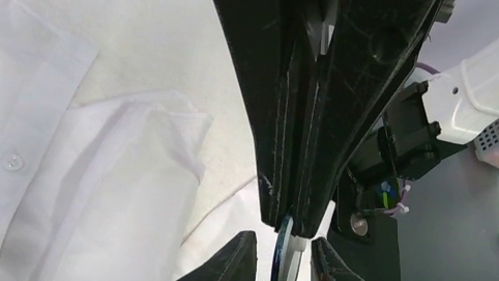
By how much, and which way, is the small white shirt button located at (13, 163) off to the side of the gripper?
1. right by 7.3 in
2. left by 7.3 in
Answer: 2.
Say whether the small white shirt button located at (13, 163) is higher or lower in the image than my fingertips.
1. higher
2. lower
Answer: 1.
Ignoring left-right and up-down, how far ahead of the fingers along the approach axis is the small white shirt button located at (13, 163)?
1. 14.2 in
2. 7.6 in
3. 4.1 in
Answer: 3.
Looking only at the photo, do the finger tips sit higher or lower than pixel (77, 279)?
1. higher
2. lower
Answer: 1.
